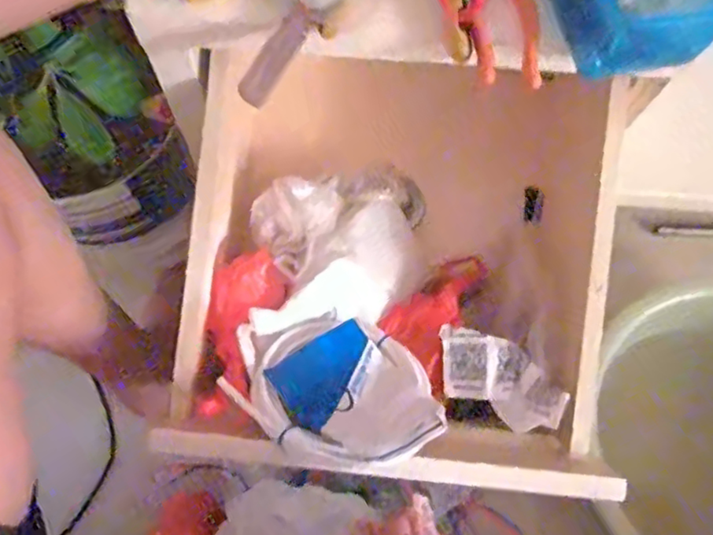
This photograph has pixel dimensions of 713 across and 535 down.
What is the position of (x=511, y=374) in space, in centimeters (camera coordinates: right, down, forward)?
(13.7, 9.5, 54.0)

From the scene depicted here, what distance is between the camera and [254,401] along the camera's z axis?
50.4 cm

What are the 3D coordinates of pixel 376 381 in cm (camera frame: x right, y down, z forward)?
(1.7, 9.8, 52.1)

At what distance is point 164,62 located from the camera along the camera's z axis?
0.507 meters

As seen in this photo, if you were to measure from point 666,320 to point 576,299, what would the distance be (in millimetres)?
267

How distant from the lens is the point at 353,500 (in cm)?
44.1

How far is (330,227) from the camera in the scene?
59.9 cm

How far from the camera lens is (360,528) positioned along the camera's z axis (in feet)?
1.401

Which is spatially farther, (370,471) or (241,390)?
(241,390)

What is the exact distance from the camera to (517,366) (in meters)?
0.540

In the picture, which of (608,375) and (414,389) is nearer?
(414,389)

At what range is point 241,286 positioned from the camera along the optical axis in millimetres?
562

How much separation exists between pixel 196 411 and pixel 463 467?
22.6 centimetres

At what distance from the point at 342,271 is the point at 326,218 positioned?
58mm

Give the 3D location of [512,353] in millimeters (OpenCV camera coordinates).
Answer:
(140, 77, 544)

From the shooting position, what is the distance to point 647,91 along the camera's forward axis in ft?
1.811

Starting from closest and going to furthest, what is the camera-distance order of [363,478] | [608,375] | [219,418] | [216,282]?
[363,478]
[219,418]
[216,282]
[608,375]

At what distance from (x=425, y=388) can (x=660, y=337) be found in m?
0.368

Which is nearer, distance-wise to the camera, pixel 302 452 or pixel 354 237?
pixel 302 452

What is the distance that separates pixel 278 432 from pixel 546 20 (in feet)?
1.224

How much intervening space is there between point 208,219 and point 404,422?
0.834ft

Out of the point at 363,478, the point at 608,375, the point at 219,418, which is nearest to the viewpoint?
the point at 363,478

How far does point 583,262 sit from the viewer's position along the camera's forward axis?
541 mm
